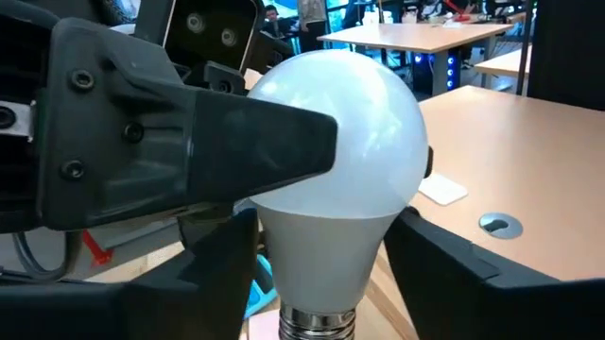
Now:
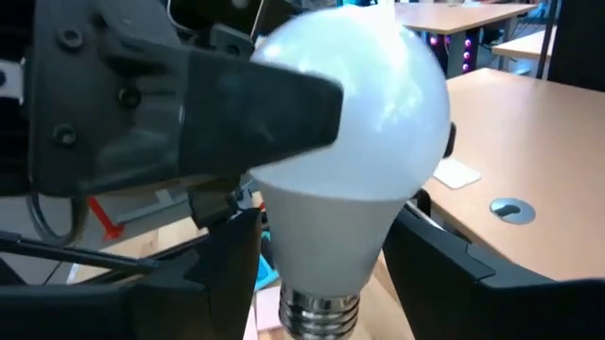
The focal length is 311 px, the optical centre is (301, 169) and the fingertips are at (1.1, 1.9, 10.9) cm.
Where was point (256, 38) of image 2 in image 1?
[245, 72]
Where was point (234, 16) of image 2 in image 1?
[222, 52]
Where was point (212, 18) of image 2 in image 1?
[203, 55]
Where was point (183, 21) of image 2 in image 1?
[177, 59]
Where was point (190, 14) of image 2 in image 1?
[182, 52]
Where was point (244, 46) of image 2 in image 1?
[235, 81]
